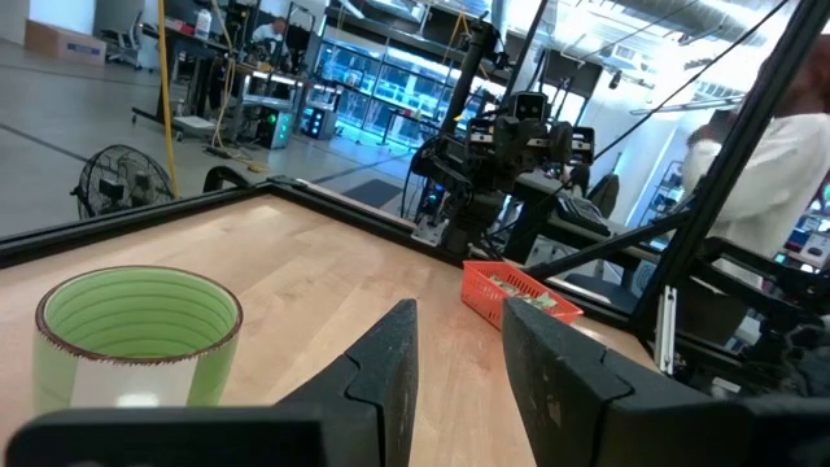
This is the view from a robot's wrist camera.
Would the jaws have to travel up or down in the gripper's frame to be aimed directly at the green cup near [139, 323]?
down

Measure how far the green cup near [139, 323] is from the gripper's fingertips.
roughly 218mm

